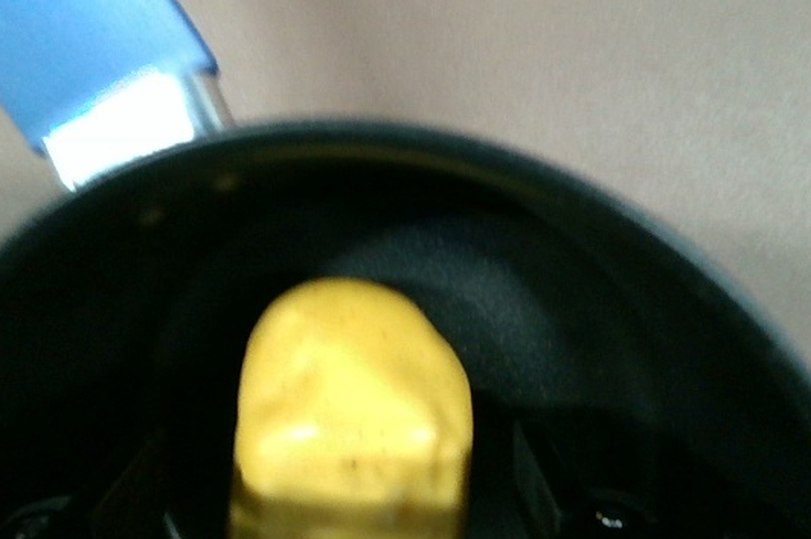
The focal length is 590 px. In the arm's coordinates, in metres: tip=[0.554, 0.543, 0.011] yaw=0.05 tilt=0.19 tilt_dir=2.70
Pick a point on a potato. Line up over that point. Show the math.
Potato: at (349, 416)
Spot straight below the gripper: (341, 433)
Offset right in the picture ≈ 0.011 m
Offset up in the picture ≈ 0.019 m
Picture right, in the arm's axes = (cos(yaw), sin(yaw)) = (cos(0.05), sin(0.05)) = (0.999, 0.050)
Picture up, in the arm's axes = (-sin(yaw), cos(yaw)) = (-0.050, 0.999)
Move = offset right × picture right + offset up × picture up = 0.011 × (0.999, 0.050) + 0.019 × (-0.050, 0.999) = (0.010, 0.020) m
Goal = tip + move = (0.554, 0.543) + (0.010, 0.020) = (0.564, 0.563) m
Length of the move = √(0.010² + 0.020²) = 0.022 m
Lined up to begin with (within 0.02 m)? 0.022 ≥ 0.02, so no
